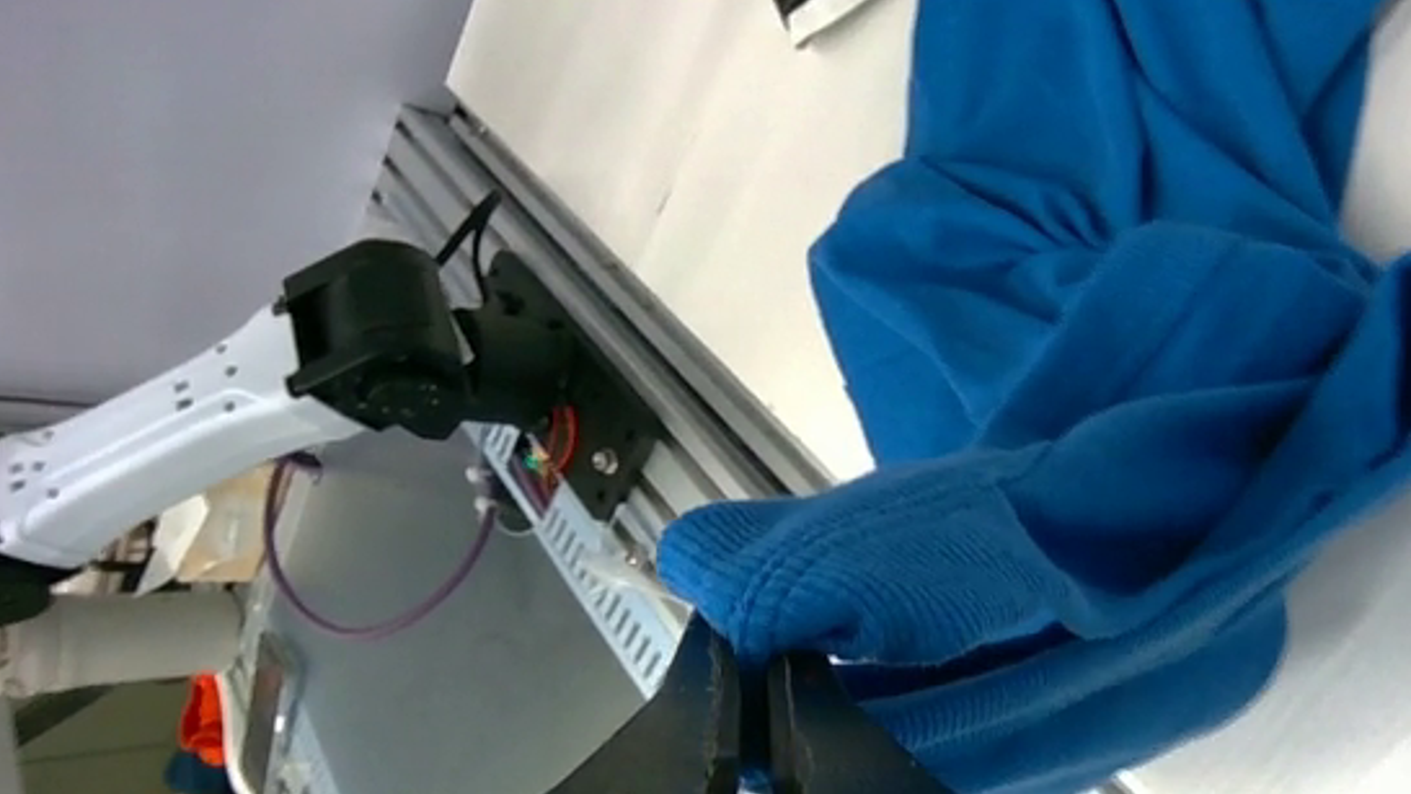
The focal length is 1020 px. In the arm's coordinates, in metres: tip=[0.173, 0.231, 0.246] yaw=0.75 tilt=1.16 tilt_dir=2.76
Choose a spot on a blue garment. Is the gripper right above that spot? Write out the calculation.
Blue garment: pixel (1164, 363)
Spot straight below the gripper: (1292, 604)
Gap right in the image ≈ -0.003 m
Gap up in the image ≈ 0.064 m
Image right, in the arm's axes = (cos(yaw), sin(yaw)) = (cos(0.75), sin(0.75)) = (0.732, 0.682)
Image up, in the arm's axes = (-sin(yaw), cos(yaw)) = (-0.682, 0.732)
Move = gap right × image right + gap up × image up = -0.003 × (0.732, 0.682) + 0.064 × (-0.682, 0.732) = (-0.046, 0.045) m
New position = tip + move = (0.173, 0.231) + (-0.046, 0.045) = (0.127, 0.276) m
Length of the move = √((-0.046)² + 0.045²) = 0.064 m
Lined up (within 0.02 m)? 0.064 ≥ 0.02, so no
